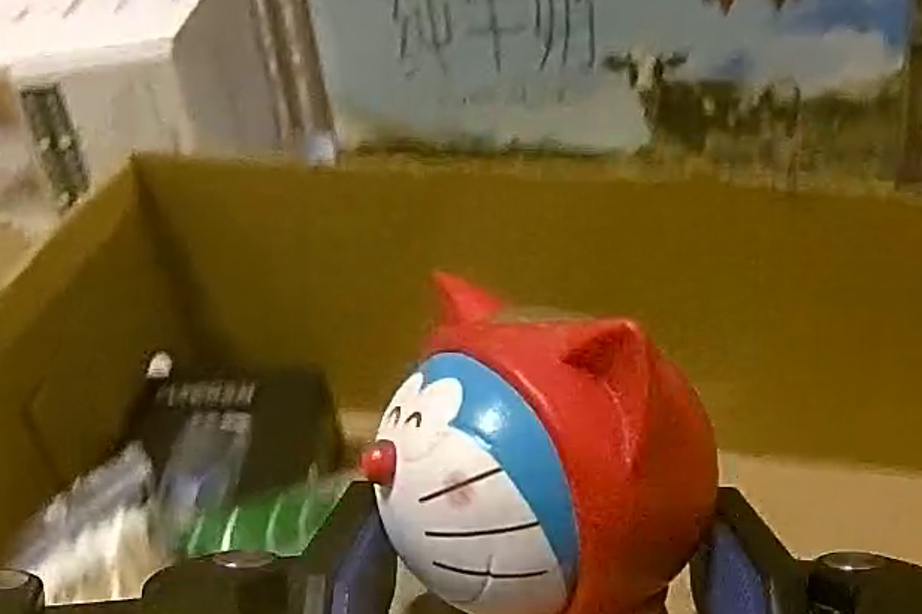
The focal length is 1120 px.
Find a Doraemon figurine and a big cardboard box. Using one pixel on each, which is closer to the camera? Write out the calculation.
Doraemon figurine: pixel (543, 468), depth ≈ 11.6 cm
Big cardboard box: pixel (858, 341), depth ≈ 38.2 cm
Compare the depths: 11.6 < 38.2
Answer: Doraemon figurine
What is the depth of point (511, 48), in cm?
49.7
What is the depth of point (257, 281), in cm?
44.1
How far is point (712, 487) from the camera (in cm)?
12.7
